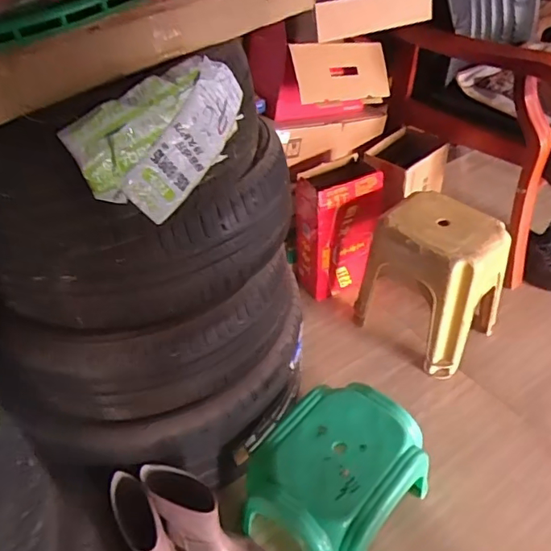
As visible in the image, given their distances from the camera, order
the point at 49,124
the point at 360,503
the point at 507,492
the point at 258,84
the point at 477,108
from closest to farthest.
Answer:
the point at 49,124 < the point at 360,503 < the point at 507,492 < the point at 258,84 < the point at 477,108

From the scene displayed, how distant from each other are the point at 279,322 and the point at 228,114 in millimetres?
483

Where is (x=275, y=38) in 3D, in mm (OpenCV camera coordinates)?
(1, -537, 1198)

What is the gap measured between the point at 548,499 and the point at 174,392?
890 mm

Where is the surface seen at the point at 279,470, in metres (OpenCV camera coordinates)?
(0.008, 0.368, 0.997)

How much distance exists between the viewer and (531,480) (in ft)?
4.01

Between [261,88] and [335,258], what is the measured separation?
1.681 feet

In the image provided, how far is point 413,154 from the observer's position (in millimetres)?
1808

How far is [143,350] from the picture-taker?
0.85 meters

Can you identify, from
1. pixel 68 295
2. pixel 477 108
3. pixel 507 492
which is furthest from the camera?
pixel 477 108

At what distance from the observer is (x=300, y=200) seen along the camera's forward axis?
58.54 inches

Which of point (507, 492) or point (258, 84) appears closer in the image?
point (507, 492)

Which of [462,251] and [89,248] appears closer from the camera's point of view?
[89,248]

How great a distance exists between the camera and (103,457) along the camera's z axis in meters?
0.99

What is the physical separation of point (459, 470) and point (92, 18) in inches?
46.13

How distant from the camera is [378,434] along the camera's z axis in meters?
1.06

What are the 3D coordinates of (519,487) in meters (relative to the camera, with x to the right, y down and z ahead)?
(0.557, 0.485, 1.209)

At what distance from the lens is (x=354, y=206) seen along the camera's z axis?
144.0 cm

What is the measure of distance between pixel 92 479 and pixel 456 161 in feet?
5.99

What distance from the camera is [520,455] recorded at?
1.27m

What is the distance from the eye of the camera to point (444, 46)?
1.46 m

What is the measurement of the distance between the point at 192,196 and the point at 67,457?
1.942 feet

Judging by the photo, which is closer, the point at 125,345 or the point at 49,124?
the point at 49,124
